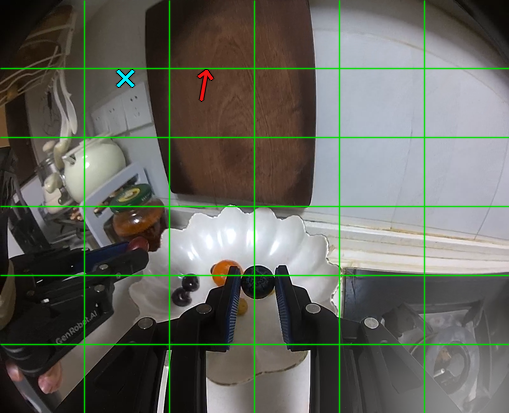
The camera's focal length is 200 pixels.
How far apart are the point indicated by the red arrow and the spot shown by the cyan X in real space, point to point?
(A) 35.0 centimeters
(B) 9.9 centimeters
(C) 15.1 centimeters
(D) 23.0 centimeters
(D)
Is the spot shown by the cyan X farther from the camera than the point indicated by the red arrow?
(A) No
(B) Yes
(B)
